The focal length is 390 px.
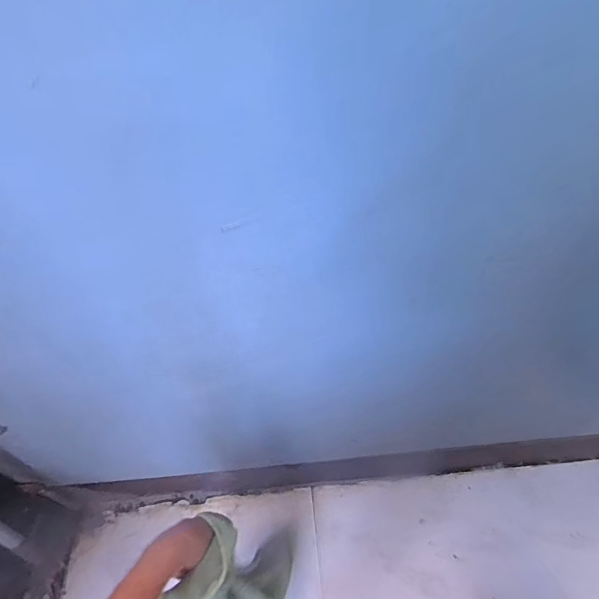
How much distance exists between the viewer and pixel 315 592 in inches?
22.30

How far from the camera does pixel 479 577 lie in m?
0.555

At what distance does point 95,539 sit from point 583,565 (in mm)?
806

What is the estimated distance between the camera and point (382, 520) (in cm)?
63.1

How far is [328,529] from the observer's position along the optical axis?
24.76 inches

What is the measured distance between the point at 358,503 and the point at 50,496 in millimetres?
536

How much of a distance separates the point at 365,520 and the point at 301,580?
14.0 cm

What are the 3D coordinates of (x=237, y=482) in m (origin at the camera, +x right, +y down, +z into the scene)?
(-0.113, 0.344, 0.691)

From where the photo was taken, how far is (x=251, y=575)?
0.466 metres

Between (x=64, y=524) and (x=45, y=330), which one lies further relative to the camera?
(x=64, y=524)

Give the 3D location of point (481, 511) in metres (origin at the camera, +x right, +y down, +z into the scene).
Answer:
(0.309, 0.362, 0.616)

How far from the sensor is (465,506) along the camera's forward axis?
2.037 ft

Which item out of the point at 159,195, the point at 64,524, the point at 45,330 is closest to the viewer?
the point at 45,330

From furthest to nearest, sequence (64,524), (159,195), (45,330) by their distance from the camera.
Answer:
(64,524)
(159,195)
(45,330)

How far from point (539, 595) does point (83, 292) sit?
790mm

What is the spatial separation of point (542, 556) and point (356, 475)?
0.311 meters

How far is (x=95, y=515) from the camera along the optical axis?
2.214 ft

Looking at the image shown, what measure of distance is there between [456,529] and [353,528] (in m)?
0.170

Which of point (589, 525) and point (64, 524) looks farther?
point (64, 524)

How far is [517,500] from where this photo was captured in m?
0.624

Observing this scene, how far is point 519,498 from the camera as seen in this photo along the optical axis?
626 mm

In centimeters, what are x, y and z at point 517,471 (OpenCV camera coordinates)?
(39.2, 31.3, 65.9)
